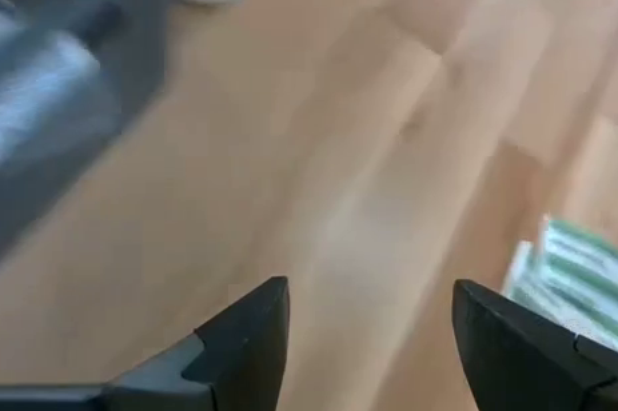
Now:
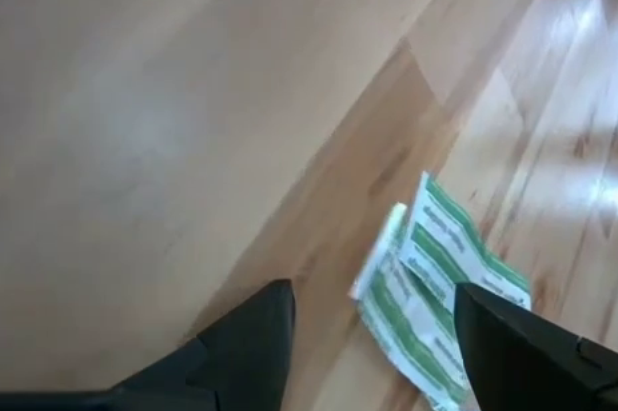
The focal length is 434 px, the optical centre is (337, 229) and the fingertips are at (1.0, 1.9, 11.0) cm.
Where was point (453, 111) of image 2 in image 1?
[561, 166]
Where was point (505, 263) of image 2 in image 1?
out of view
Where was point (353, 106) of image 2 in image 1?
[477, 193]
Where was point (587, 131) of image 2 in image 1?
out of view
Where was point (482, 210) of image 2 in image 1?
out of view
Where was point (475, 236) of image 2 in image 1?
out of view
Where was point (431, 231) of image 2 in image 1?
[565, 256]
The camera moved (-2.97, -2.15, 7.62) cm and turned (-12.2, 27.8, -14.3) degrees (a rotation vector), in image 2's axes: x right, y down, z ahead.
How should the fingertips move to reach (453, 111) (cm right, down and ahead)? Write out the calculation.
In image 1: (561, 166)
Lens distortion: small
Without the rotation = (561, 166) rotated by (12.2, -27.8, 14.3) degrees = (357, 109)
Disparity in x = 357 - 453 = -96 px
Pixels from centre = 357 - 337 = 20 px
Depth = (focal length * move right - pixels from centre * move ahead) / disparity = (434 * (-2.97) - 20 * 7.62) / (-96) = (-1288.98 - 152.4) / (-96) = -1441.38 / (-96) = 15.0 cm
Right of the camera = (x - centre x) * depth / focal length = (453 - 337) * 15.0 / 434 = 4.0 cm
Down from the camera = (y - centre y) * depth / focal length = (111 - 229) * 15.0 / 434 = -4.1 cm
Offset = (right, down, depth) - fingertips = (4.0, -4.1, 15.0) - (1.0, 1.9, 11.0) = (3.0, -6.0, 4.0) cm
Would closing now pinch that exact spot? no
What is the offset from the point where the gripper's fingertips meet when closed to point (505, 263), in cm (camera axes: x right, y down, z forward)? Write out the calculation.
In image 1: out of view, so can't triangulate
Estimated depth: about 18.9 cm
Right of the camera = (x - centre x) * depth / focal length = (505 - 337) * 18.9 / 434 = 7.3 cm
Down from the camera = (y - centre y) * depth / focal length = (263 - 229) * 18.9 / 434 = 1.5 cm
Offset = (right, down, depth) - fingertips = (7.3, 1.5, 18.9) - (1.0, 1.9, 11.0) = (6.3, -0.4, 7.9) cm
Would closing now pinch that exact spot? no
